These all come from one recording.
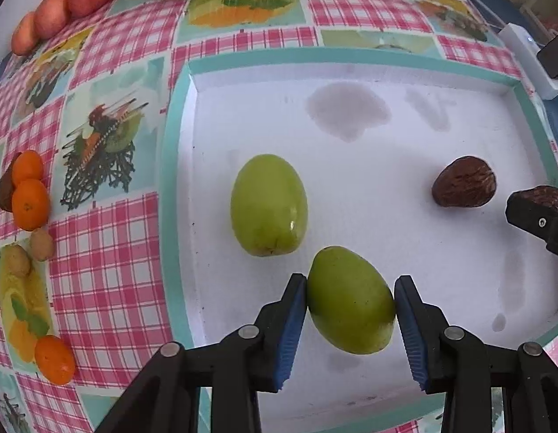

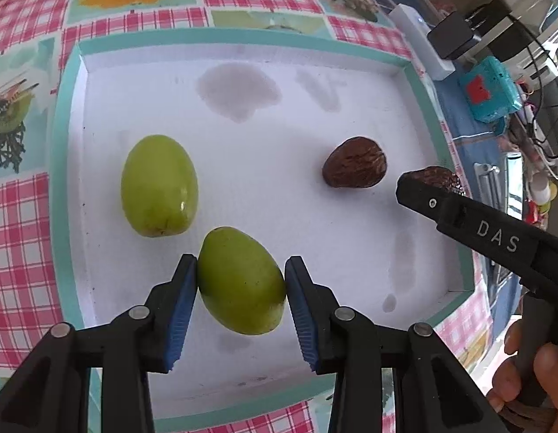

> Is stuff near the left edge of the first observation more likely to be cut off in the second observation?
Yes
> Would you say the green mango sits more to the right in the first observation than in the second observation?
Yes
